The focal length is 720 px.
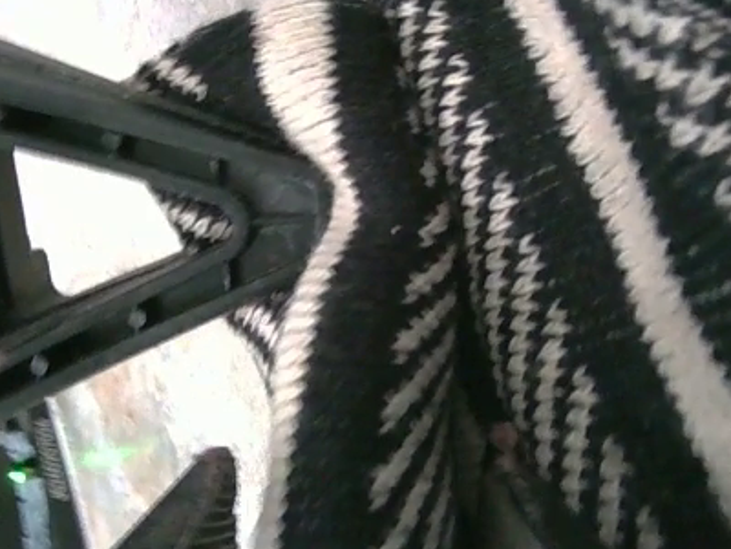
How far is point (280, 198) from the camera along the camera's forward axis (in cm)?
10.0

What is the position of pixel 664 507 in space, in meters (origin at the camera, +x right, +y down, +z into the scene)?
(0.032, 0.025, 0.080)

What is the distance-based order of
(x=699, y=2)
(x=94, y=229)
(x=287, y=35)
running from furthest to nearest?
1. (x=94, y=229)
2. (x=287, y=35)
3. (x=699, y=2)

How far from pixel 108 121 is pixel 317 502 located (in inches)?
2.18

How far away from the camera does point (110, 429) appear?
271mm

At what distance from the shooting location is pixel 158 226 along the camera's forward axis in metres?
0.209

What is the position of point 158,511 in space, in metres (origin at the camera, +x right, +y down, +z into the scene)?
(-0.022, 0.025, 0.075)

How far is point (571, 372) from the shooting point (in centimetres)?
8.3

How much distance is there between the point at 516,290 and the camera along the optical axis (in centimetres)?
8.6

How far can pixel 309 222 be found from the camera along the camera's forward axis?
0.101 meters

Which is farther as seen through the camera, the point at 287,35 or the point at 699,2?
the point at 287,35

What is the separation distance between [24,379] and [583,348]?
7.7 cm

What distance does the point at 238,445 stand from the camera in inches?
7.02

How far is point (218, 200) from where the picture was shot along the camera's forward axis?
9.9cm

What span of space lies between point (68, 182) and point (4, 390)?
210 millimetres

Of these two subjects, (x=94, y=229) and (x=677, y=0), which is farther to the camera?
(x=94, y=229)

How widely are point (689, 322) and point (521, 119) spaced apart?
0.094 feet

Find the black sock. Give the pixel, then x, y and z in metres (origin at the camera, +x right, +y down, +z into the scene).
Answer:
(574,150), at (0.023, -0.014, 0.079)
